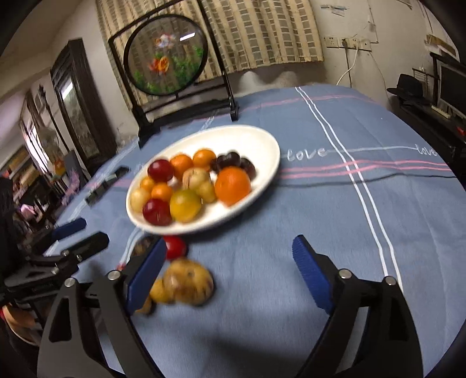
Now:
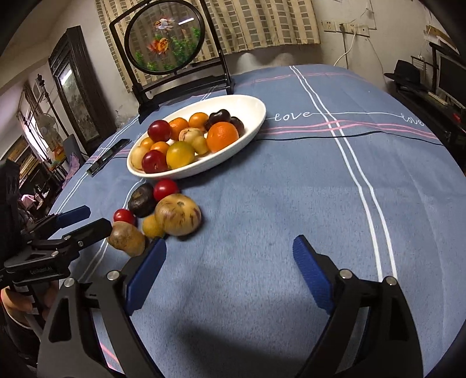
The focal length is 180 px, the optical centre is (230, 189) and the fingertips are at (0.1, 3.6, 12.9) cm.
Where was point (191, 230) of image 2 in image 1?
[203, 299]
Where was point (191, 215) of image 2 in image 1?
[203, 289]
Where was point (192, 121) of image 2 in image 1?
[197, 159]
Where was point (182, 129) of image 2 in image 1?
[186, 169]
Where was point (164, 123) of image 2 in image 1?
[166, 163]
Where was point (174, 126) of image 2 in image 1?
[177, 163]
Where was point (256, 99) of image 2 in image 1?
[266, 134]
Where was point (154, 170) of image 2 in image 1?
[156, 222]
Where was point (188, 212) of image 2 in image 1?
[200, 286]
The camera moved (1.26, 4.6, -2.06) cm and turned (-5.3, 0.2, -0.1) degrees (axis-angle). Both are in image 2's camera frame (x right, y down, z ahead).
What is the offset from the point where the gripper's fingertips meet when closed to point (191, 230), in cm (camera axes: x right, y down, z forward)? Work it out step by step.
In image 1: (203, 299)
Lens distortion: too large to triangulate
Estimated depth ≈ 16.1 cm
Right of the camera ≈ -3.7 cm
Down from the camera ≈ 3.7 cm
Offset = (right, down, depth) - fingertips = (-3.7, 3.7, 16.1) - (0.1, 3.6, 12.9) = (-3.8, 0.1, 3.2) cm
If I closed now, would that point be between the fingertips? no
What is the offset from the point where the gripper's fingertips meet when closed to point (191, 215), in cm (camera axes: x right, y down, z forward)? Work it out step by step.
In image 1: (203, 289)
Lens distortion: too large to triangulate
Estimated depth ≈ 15.9 cm
Right of the camera ≈ -3.6 cm
Down from the camera ≈ 2.3 cm
Offset = (right, down, depth) - fingertips = (-3.6, 2.3, 15.9) - (0.1, 3.6, 12.9) = (-3.7, -1.3, 3.0) cm
If I closed now, would that point be between the fingertips? no
